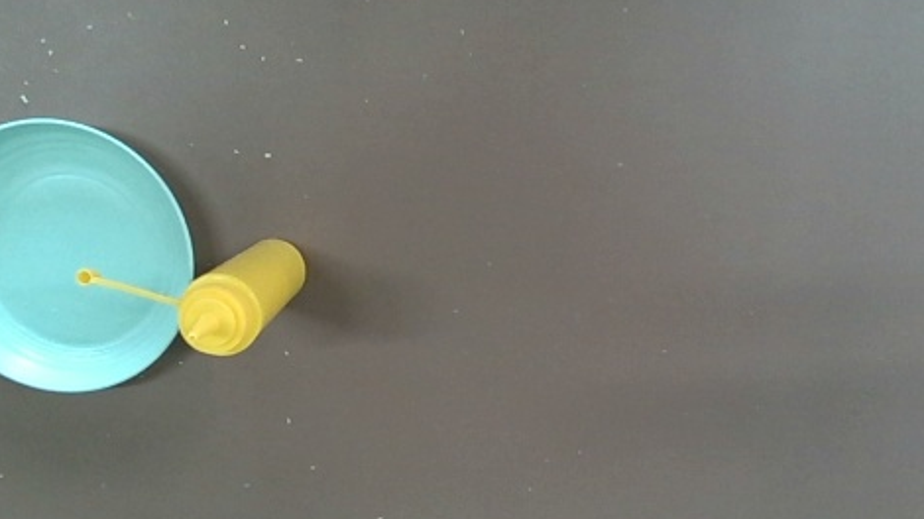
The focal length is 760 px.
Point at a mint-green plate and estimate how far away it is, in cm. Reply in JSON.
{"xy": [40, 199], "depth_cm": 54.9}
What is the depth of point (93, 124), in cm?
54.6
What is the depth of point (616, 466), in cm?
59.0
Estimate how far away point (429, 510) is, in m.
0.600
